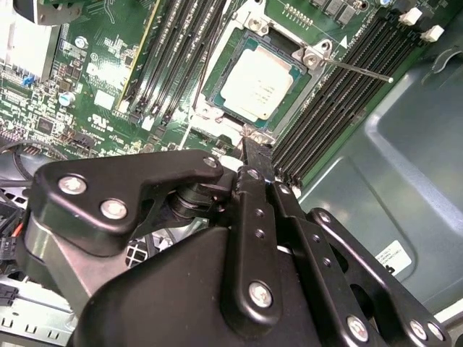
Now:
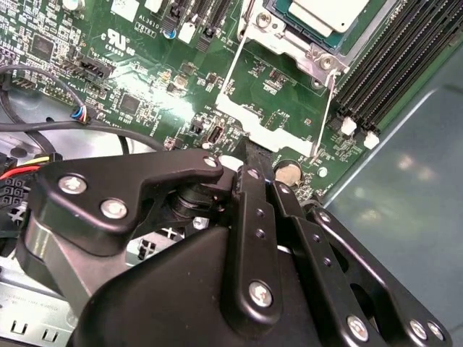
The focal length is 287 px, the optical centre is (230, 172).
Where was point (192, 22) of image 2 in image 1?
[153, 113]
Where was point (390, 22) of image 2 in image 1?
[304, 109]
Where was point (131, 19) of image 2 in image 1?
[109, 108]
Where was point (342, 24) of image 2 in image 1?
[264, 114]
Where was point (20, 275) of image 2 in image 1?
[32, 294]
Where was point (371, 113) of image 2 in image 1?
[297, 171]
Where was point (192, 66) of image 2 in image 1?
[156, 138]
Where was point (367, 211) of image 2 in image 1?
hidden
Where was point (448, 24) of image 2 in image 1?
[347, 112]
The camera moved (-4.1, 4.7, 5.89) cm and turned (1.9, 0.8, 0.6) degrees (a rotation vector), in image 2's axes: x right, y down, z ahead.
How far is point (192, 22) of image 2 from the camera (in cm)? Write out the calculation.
Match in image 1: (153, 113)
Lens distortion: small
Without the rotation = (153, 113) rotated by (-1.9, -0.8, -0.6) degrees = (149, 123)
Parallax in y = 123 - 22 = 101 px
Pixels from centre = 123 - 172 = -49 px
Depth = (focal length * move down - pixels from centre * move ahead) / parallax = (287 * 4.7 - (-49) * 5.89) / 101 = (1348.9 - (-288.61)) / 101 = 1637.51 / 101 = 16.2 cm
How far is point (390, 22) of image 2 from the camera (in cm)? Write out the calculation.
Match in image 1: (304, 109)
Lens distortion: small
Without the rotation = (304, 109) rotated by (-1.9, -0.8, -0.6) degrees = (299, 118)
Parallax in y = 118 - 22 = 96 px
Pixels from centre = 118 - 172 = -54 px
Depth = (focal length * move down - pixels from centre * move ahead) / parallax = (287 * 4.7 - (-54) * 5.89) / 96 = (1348.9 - (-318.06)) / 96 = 1666.96 / 96 = 17.4 cm
